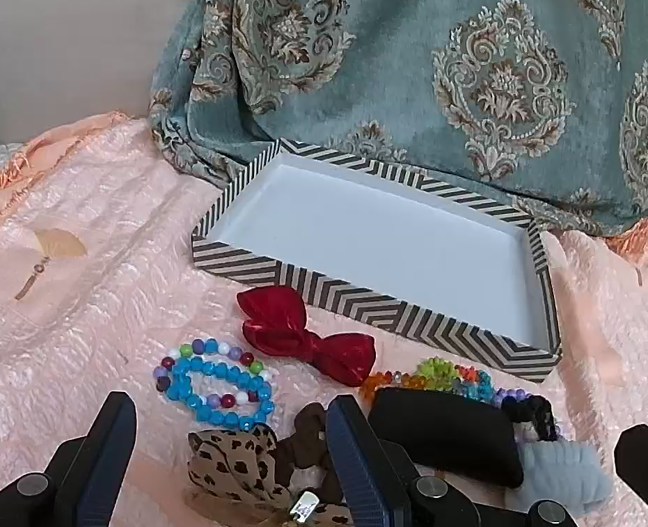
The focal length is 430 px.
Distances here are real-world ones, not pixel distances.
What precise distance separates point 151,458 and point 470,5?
2.057 ft

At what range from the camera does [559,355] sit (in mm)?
309

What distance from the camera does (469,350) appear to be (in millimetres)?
331

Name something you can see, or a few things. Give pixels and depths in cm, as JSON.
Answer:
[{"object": "empty chevron-striped tray", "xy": [367, 299], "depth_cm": 33.1}, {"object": "leopard-print fabric bow", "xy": [269, 491], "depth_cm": 19.4}]

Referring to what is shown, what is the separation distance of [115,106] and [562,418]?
0.707m

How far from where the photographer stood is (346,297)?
0.337 m

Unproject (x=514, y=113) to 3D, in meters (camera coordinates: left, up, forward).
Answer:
(-0.270, 0.207, 0.529)

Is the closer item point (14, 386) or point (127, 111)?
point (14, 386)

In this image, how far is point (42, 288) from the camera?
0.315 metres

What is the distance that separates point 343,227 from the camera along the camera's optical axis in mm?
448

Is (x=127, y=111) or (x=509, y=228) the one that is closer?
(x=509, y=228)

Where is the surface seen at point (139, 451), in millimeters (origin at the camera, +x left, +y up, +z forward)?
(106, -111, 219)

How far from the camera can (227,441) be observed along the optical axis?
214mm

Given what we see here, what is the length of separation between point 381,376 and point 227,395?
0.366 ft

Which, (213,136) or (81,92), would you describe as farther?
(81,92)

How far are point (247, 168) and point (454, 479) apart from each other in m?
0.352

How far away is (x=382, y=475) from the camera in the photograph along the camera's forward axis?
80 millimetres

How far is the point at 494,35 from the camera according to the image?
1.654 feet
